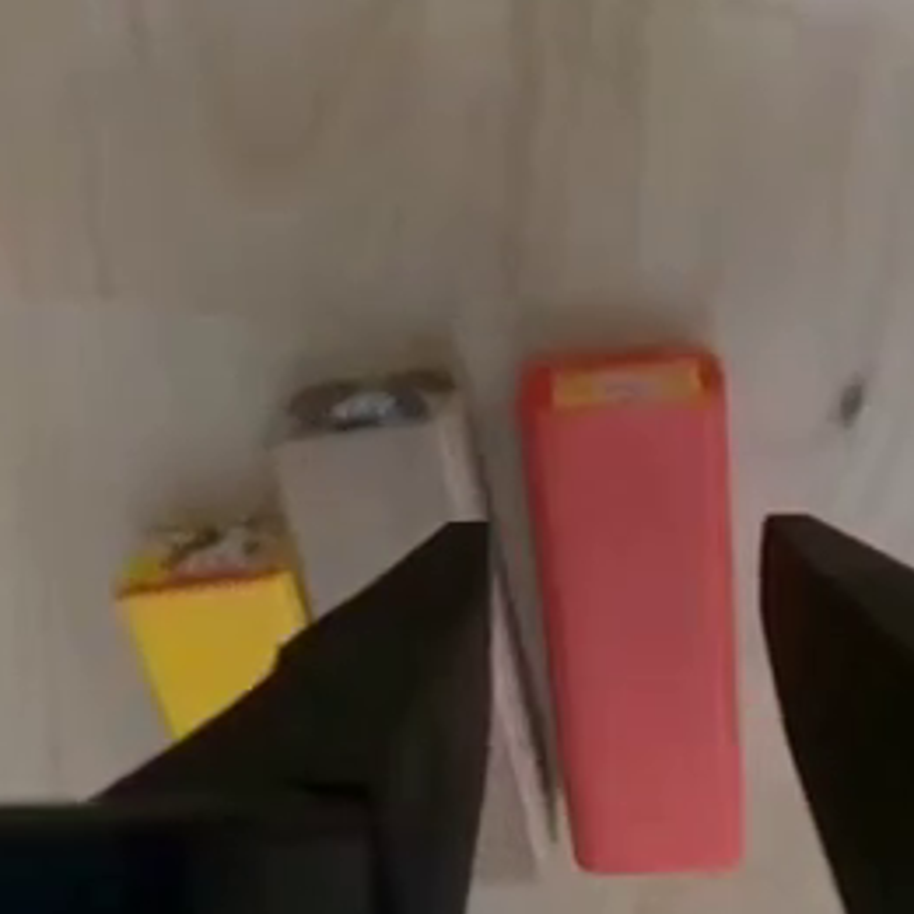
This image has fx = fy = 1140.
If the items were listed from top to bottom as they appear in the image, would the red block at pixel x=621, y=407 come after the thin yellow block at pixel x=208, y=597? Answer: no
After turning the picture upside down, would the thin yellow block at pixel x=208, y=597 end up nearer the bottom edge than the red block at pixel x=621, y=407? Answer: no
Sorting the red block at pixel x=621, y=407 and the thin yellow block at pixel x=208, y=597 by pixel x in descending order, which comes first, the thin yellow block at pixel x=208, y=597 or the red block at pixel x=621, y=407? Answer: the red block
If the arm picks up the red block at pixel x=621, y=407 and sets it down on the thin yellow block at pixel x=208, y=597, is its sideways motion in the image leftward? Answer: yes
